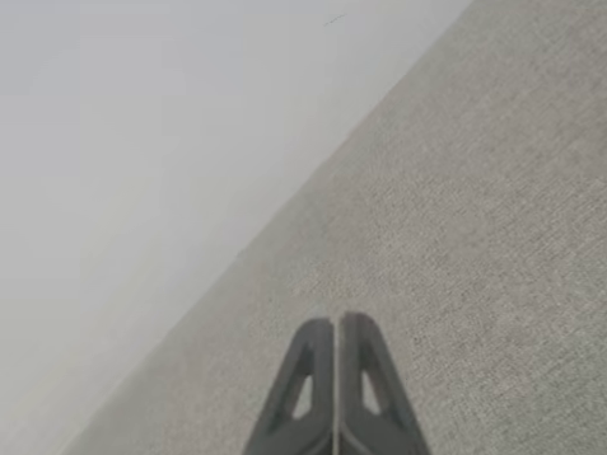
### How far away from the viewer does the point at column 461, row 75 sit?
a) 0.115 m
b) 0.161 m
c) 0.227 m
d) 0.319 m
d) 0.319 m

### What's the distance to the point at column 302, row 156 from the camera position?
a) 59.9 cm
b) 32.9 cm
a) 59.9 cm

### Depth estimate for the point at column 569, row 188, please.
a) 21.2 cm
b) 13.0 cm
a) 21.2 cm

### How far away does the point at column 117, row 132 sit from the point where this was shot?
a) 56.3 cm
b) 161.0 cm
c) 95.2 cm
a) 56.3 cm

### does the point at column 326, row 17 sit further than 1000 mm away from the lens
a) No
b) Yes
a) No

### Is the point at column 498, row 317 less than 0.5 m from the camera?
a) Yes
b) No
a) Yes

